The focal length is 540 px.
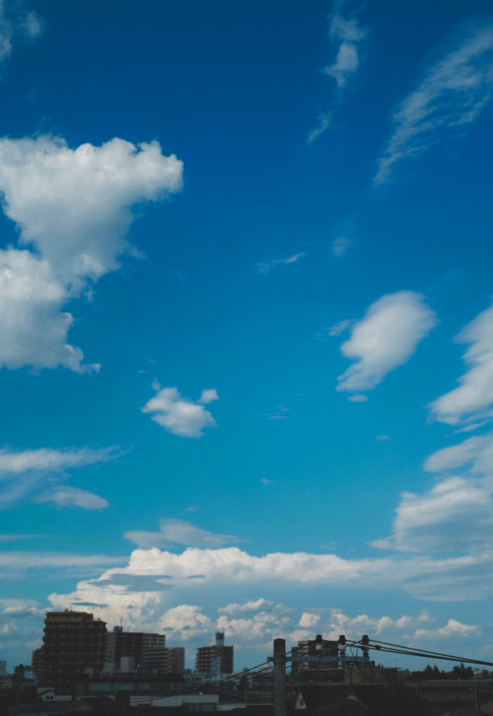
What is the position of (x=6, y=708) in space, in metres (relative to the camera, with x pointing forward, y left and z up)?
(74.25, 33.14, -48.38)

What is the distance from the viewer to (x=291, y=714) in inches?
2365

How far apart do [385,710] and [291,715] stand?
1326 cm

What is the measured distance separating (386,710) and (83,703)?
3744 centimetres

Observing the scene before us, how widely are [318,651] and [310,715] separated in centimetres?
4684

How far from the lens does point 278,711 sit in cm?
2109

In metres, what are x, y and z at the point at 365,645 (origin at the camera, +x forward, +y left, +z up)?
(22.89, -5.06, -12.23)

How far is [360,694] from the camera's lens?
78.0 metres

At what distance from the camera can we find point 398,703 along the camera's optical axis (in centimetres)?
6731

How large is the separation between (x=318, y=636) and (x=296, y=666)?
375 cm

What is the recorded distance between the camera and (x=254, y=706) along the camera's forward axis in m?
68.6

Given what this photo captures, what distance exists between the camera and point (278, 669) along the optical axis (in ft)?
70.3

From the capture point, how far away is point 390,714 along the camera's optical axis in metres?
62.2

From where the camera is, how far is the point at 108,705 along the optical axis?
67938mm

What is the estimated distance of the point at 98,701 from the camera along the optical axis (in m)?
69.8

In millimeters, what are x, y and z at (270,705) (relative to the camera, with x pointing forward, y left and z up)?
(67875, -3053, -43872)

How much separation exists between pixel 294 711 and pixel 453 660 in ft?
178
